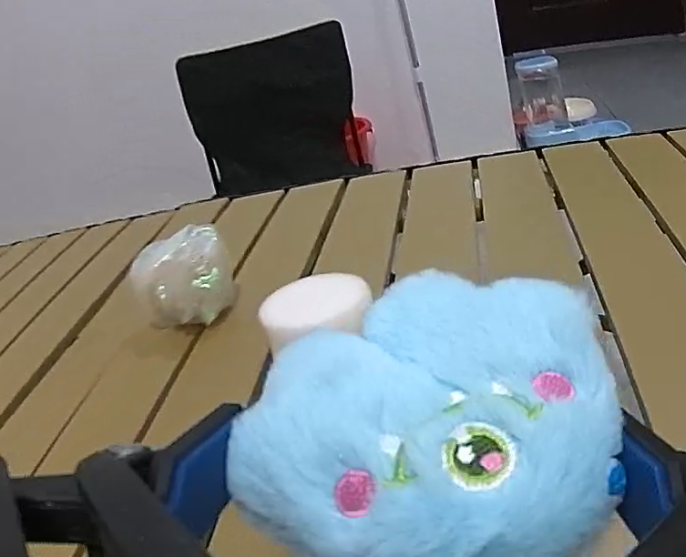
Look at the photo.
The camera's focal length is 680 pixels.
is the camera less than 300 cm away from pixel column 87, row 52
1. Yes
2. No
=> 1
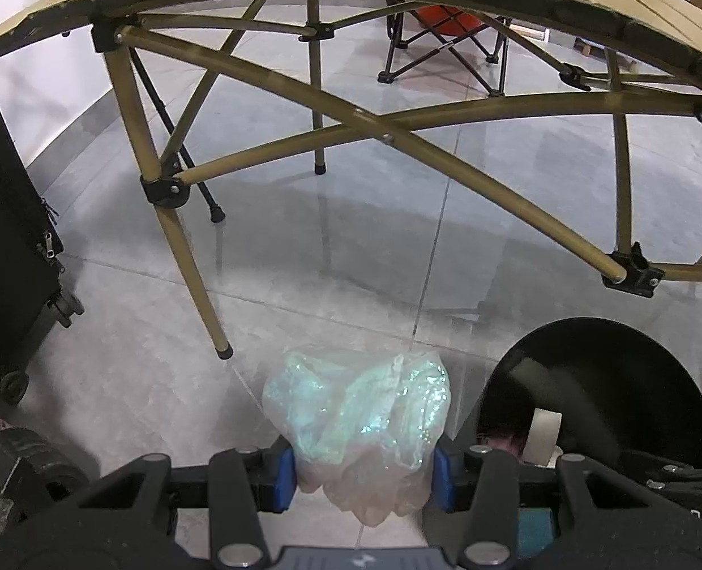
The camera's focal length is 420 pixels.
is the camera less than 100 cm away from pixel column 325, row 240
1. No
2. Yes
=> 2
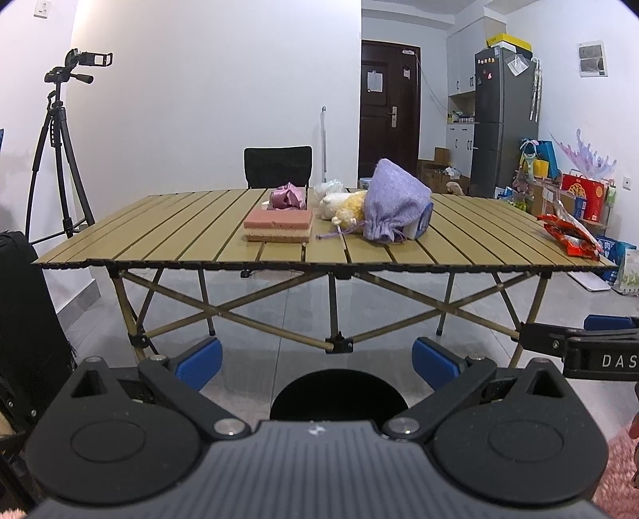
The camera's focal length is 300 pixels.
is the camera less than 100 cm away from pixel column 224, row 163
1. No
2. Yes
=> 1
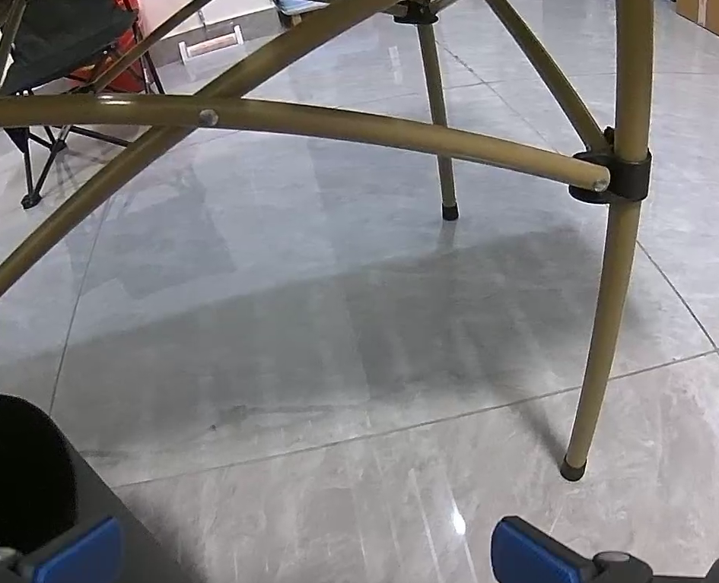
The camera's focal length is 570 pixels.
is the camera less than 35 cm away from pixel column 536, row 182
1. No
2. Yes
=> 1
